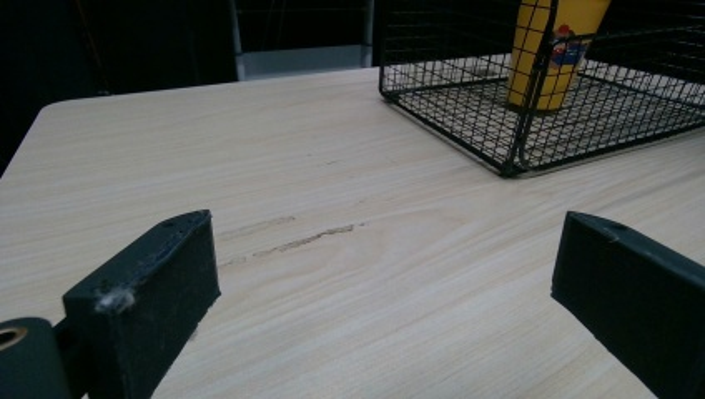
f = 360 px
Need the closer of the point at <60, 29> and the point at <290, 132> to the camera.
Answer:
the point at <290, 132>
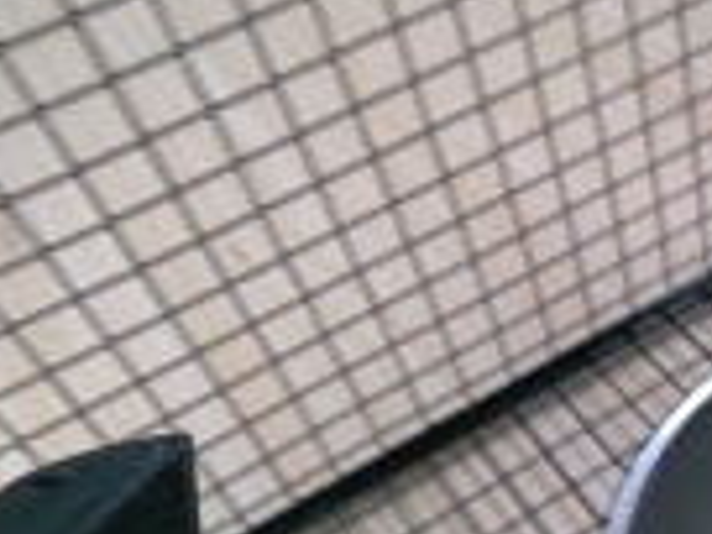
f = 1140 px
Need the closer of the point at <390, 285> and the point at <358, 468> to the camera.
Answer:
the point at <358, 468>
